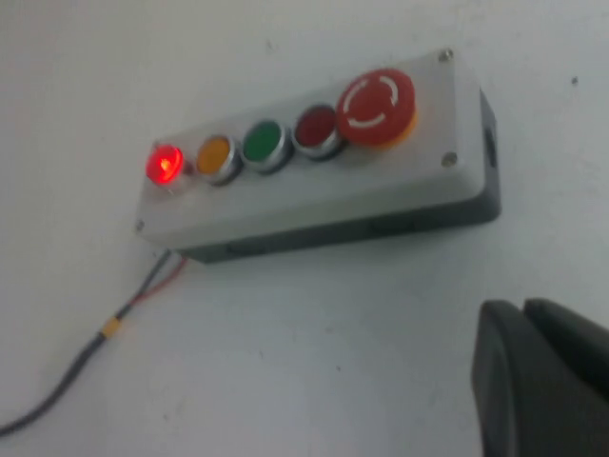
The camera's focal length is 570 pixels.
Could you estimate how far the switch is from the camera?
1. 33.3 centimeters 2. 63.0 centimeters
1
Check whether the switch measures more than 1 centimeter from side to side.
1. No 2. Yes
2
